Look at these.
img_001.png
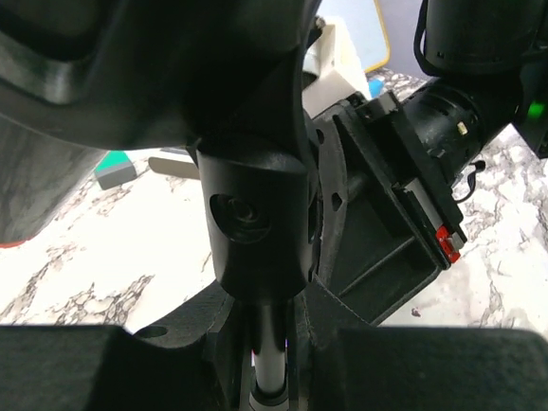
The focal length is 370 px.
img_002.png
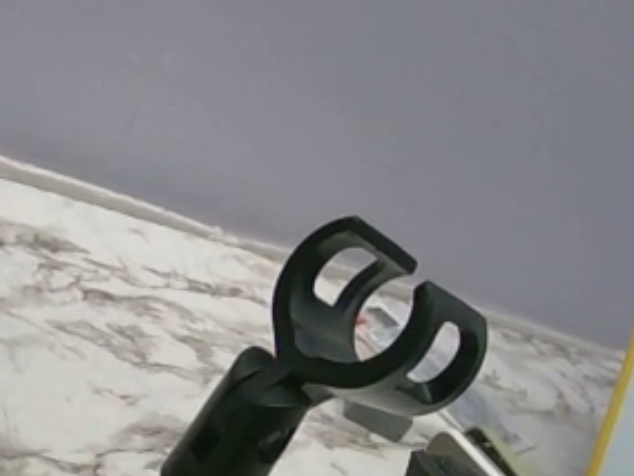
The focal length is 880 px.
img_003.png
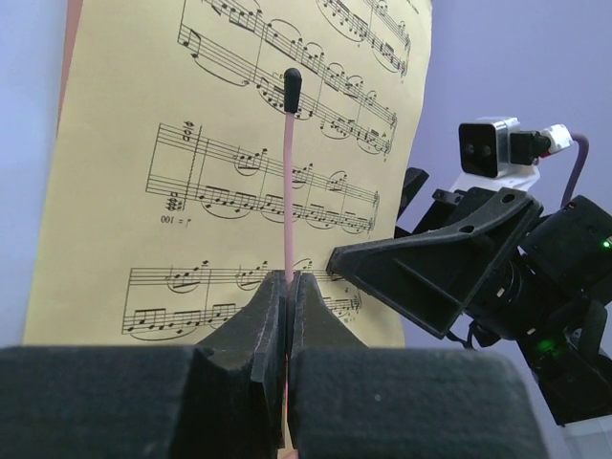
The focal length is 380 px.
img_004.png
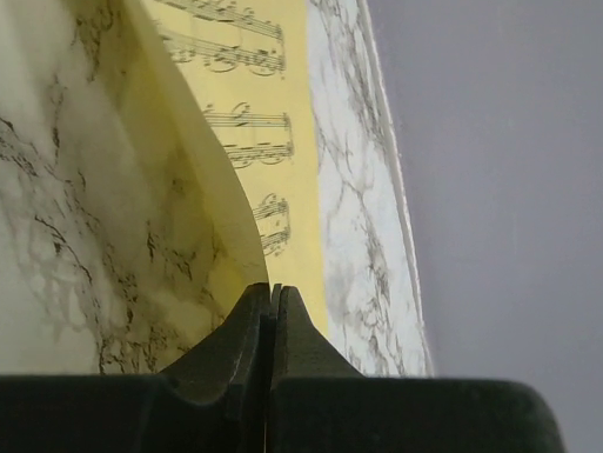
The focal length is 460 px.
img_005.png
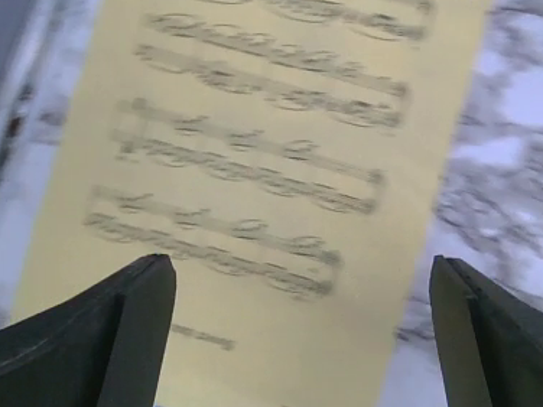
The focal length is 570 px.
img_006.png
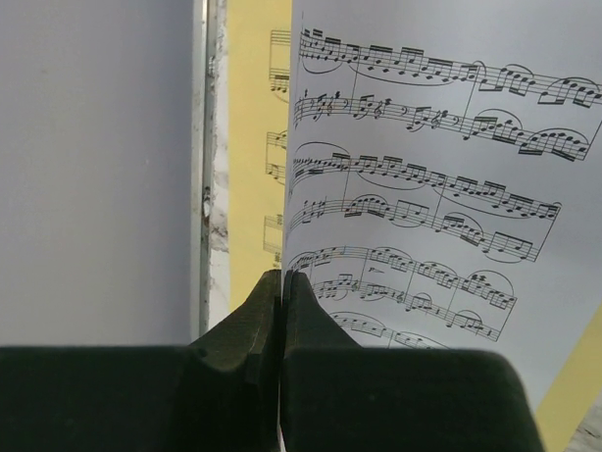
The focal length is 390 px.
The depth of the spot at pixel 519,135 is 15.2 centimeters.
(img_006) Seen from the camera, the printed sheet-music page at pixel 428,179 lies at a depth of 17.3 centimeters.
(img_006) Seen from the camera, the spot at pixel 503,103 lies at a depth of 15.0 centimeters.
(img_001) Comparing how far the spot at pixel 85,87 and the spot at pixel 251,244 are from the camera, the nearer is the spot at pixel 85,87.
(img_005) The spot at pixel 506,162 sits 30.0 centimeters from the camera.
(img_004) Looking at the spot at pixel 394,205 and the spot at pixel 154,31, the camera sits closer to the spot at pixel 154,31.
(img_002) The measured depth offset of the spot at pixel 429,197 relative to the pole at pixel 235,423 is 62.0 centimeters.
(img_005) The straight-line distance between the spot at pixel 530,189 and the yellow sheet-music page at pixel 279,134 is 14.2 centimeters.
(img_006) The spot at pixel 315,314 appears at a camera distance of 9.7 centimeters.
